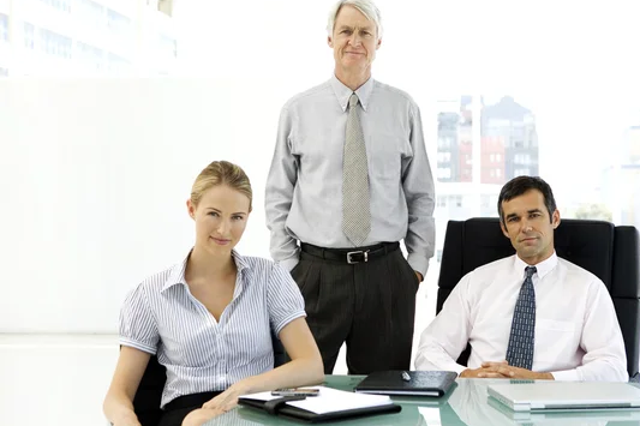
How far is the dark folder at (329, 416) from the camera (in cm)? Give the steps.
Edge pixels: (239, 403), (401, 410)
Actual size: about 29.8 cm
Size in the image = sqrt((401 - 239)^2 + (410 - 403)^2) = 162 px
Focal length: about 850 px
Depth = focal length * actual size / size in the image = 850 * 29.8 / 162 = 156.4 cm
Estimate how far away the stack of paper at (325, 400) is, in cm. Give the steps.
Edge pixels: (240, 397), (392, 402)
Actual size: about 29.1 cm
Size in the image = sqrt((392 - 240)^2 + (402 - 397)^2) = 152 px
Depth = focal length * actual size / size in the image = 850 * 29.1 / 152 = 162.7 cm
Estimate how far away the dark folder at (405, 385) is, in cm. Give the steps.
Edge pixels: (357, 383), (454, 383)
Actual size: about 20.7 cm
Size in the image = 454 - 357 = 97 px
Depth = focal length * actual size / size in the image = 850 * 20.7 / 97 = 181.4 cm
